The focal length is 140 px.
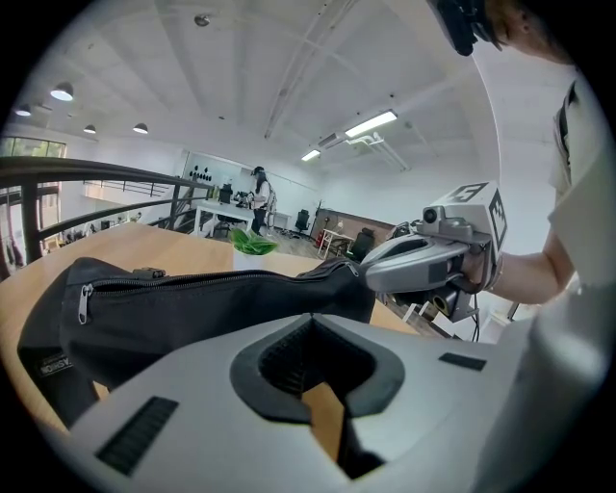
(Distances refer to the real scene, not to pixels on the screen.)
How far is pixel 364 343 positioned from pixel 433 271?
88mm

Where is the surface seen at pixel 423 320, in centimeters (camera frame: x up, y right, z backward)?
(-144.9, 219.2, -216.8)

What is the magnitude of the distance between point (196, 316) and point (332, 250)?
4232mm

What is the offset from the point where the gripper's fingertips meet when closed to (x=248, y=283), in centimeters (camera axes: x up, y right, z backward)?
(1.4, -6.9, -3.0)

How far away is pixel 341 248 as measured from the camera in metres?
3.964

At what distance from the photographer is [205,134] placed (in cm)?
392.2

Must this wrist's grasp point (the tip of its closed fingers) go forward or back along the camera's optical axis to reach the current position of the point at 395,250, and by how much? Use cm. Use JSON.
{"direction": "forward", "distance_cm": 4.0}

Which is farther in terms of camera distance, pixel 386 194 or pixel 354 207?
pixel 354 207

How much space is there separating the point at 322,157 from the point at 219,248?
17.820ft

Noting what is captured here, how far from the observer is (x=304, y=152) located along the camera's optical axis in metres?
5.139

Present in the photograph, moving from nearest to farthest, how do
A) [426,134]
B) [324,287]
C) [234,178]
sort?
[324,287]
[426,134]
[234,178]

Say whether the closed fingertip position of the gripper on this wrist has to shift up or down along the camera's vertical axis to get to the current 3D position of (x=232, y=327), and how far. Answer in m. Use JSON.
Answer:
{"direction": "down", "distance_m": 0.029}

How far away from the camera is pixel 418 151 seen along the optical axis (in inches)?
95.95

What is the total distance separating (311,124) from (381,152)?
2149 mm

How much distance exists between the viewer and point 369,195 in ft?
12.062

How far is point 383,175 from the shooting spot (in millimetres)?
3318

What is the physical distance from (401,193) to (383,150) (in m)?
1.028

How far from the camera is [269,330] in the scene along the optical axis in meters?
0.077

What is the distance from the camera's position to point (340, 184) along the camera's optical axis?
15.780 ft

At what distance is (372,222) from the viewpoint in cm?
347.6

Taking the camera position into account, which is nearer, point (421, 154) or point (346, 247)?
point (421, 154)

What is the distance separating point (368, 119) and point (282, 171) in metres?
4.051

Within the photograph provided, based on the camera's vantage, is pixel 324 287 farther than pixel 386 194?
No

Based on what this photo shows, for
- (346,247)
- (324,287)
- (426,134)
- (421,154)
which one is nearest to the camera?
(324,287)

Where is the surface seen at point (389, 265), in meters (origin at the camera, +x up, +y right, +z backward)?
(-0.017, 0.065, -0.108)

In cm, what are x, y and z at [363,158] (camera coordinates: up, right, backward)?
(262.6, 166.2, -387.5)

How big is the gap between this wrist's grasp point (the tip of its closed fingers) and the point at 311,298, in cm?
6.7
